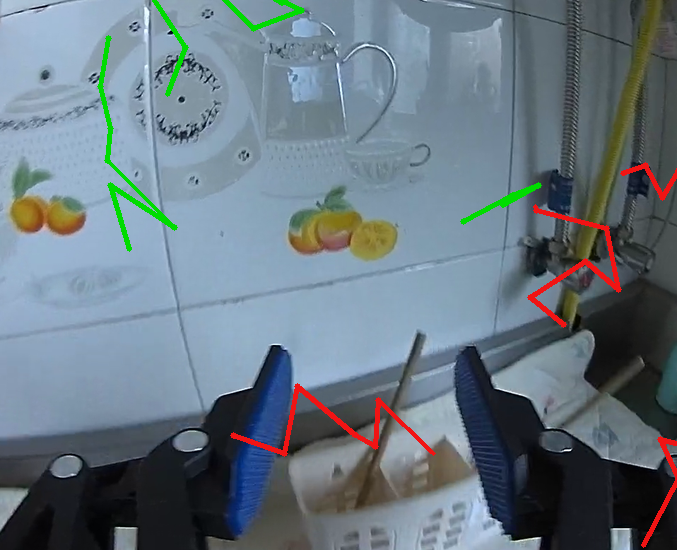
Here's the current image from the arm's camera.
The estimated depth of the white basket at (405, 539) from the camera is 27.3 centimetres.
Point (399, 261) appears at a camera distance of 39.9 centimetres.
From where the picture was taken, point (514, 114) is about 38.6 centimetres away.
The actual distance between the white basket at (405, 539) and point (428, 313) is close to 22.8 centimetres.
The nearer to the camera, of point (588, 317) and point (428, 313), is point (428, 313).
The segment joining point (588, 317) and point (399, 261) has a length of 30.3 centimetres.
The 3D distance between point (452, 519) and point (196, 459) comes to 27.3 centimetres.
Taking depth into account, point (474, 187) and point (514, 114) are 8.8 centimetres apart.
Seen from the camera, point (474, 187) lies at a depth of 39.9 centimetres.
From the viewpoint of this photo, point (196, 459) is 7.7 centimetres away.
